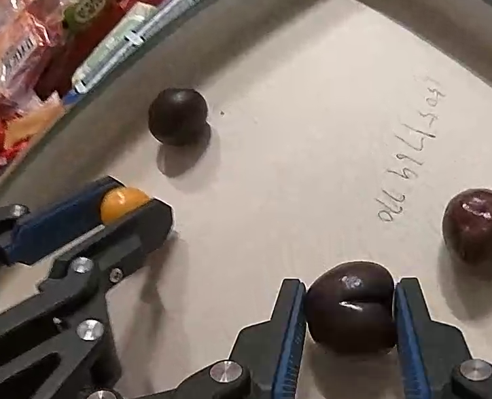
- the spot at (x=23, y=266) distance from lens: 20.4 centimeters.
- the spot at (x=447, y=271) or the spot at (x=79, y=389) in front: The spot at (x=79, y=389).
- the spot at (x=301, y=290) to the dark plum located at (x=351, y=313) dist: 1.6 centimeters.
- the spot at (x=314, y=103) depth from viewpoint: 16.9 centimeters.
